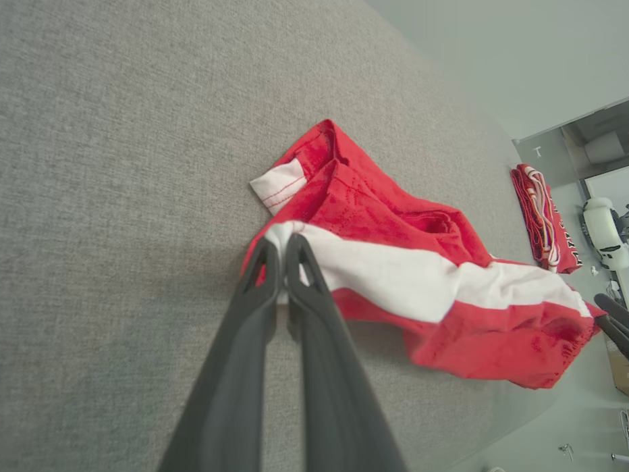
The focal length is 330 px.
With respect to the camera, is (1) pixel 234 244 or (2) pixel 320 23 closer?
(1) pixel 234 244

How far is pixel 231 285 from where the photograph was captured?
0.516 feet

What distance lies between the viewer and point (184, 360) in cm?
13.8

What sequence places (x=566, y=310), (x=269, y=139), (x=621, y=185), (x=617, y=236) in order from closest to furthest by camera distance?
1. (x=269, y=139)
2. (x=566, y=310)
3. (x=617, y=236)
4. (x=621, y=185)

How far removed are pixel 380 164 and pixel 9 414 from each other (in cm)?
25.6

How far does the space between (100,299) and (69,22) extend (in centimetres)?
12.1

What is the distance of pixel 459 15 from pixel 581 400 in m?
1.822

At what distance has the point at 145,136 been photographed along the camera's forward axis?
139mm

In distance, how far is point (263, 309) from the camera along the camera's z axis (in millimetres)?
75

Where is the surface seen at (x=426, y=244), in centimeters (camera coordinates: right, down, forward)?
(6.6, 0.5, 20.6)

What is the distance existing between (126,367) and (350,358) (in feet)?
0.333

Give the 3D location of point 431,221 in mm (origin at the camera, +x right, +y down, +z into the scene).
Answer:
(81, -11, 241)

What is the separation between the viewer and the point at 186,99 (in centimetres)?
15.7

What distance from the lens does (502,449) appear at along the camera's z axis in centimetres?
101.3

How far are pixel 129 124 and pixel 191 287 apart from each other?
0.078 m

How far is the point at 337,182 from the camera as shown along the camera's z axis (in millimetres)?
182

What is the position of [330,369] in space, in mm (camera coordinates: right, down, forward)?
(3, 25, 65)

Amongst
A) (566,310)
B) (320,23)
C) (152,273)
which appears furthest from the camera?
(320,23)

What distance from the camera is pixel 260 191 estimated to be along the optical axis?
17.2cm

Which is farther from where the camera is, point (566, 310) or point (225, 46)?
point (566, 310)

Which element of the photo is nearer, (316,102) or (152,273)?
(152,273)

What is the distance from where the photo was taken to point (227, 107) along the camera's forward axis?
174 millimetres

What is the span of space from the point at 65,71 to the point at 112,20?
0.127ft
